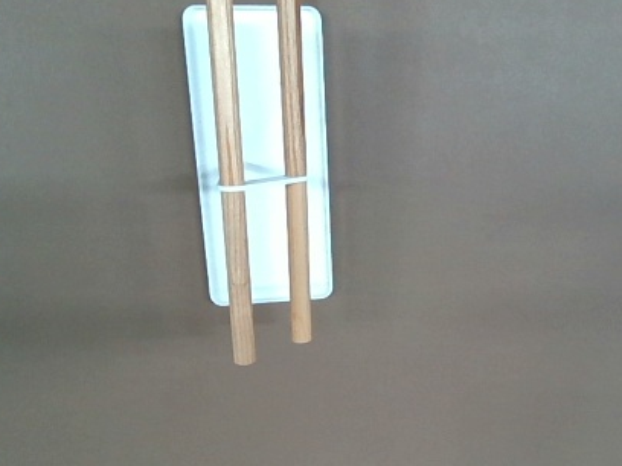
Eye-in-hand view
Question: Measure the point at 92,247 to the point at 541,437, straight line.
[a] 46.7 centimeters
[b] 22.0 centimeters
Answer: a

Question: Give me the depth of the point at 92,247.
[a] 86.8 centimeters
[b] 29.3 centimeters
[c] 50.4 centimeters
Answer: c

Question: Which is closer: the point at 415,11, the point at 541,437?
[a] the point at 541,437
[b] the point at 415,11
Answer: b

